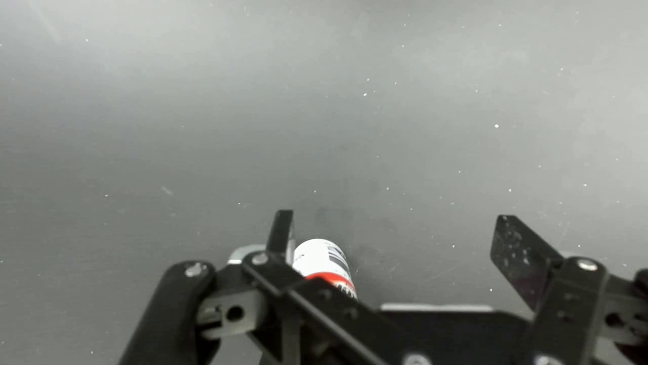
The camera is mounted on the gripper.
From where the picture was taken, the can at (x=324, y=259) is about 0.28 m away.
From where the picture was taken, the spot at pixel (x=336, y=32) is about 0.32 m away.
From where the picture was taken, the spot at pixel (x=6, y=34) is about 0.31 m away.
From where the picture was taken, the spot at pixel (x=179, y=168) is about 0.33 m away.
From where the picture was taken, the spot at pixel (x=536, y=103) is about 0.33 m away.
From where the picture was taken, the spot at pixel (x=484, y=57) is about 0.32 m away.
